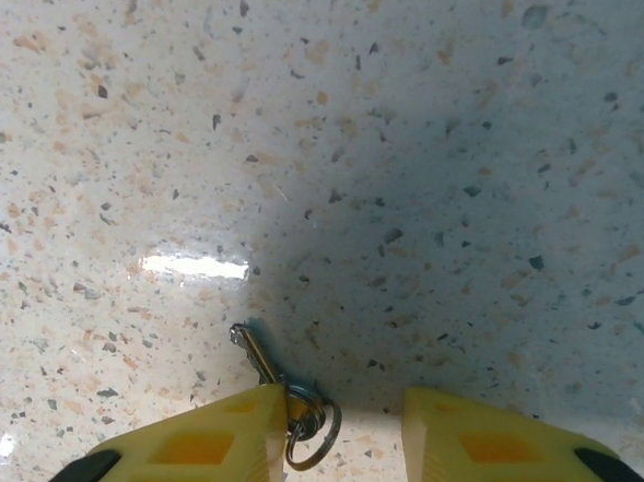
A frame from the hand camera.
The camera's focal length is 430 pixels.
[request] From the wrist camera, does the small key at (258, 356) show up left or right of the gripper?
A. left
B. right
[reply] A.
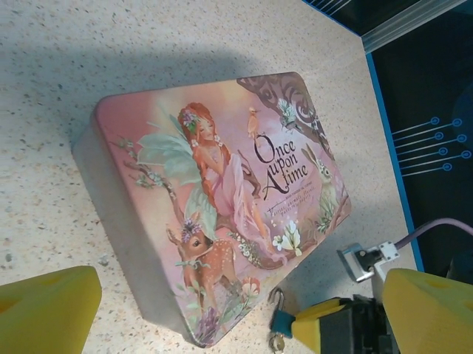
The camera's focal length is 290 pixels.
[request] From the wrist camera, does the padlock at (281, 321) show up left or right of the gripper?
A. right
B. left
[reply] A.
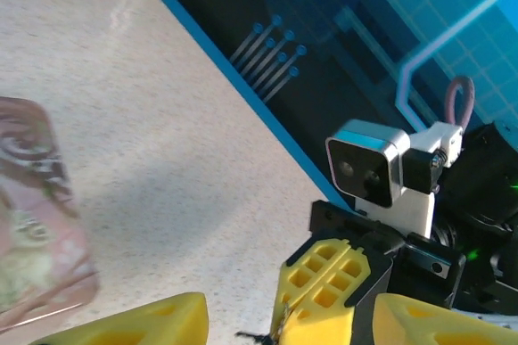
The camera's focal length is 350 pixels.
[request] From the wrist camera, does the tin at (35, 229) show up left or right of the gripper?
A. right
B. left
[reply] B.
